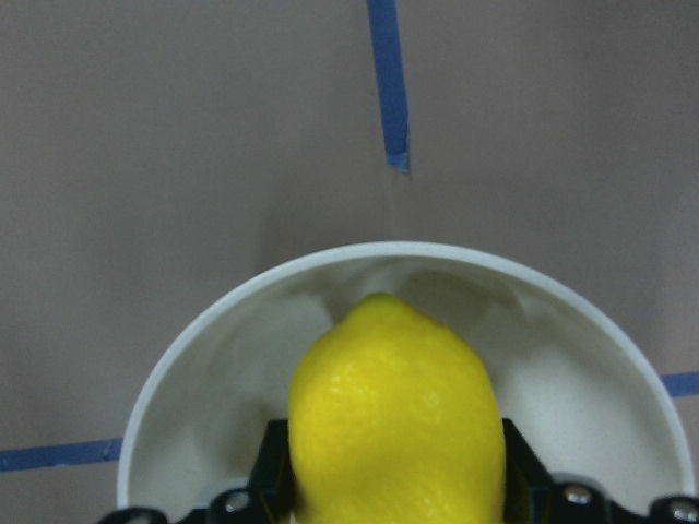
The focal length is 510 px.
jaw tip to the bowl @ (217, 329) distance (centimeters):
6.8
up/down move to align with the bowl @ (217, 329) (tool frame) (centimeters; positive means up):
3.4
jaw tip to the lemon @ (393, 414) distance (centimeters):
3.8
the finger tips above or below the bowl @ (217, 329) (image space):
below
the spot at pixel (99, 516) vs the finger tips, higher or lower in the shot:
lower
